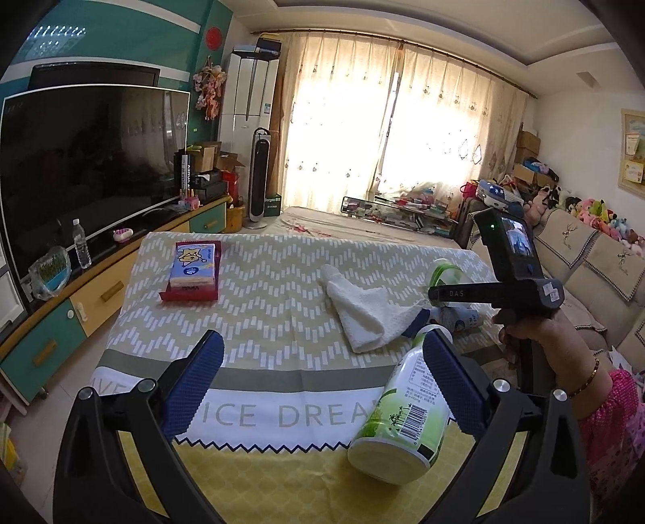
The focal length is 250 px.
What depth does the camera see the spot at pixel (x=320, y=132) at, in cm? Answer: 248.6
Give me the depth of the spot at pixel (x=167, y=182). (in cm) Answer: 151.4
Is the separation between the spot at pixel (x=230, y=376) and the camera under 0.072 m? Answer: No.
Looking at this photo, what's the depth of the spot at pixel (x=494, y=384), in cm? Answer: 6.1
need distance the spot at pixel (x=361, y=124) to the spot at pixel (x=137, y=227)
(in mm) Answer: 2355
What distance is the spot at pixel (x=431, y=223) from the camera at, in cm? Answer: 240.8
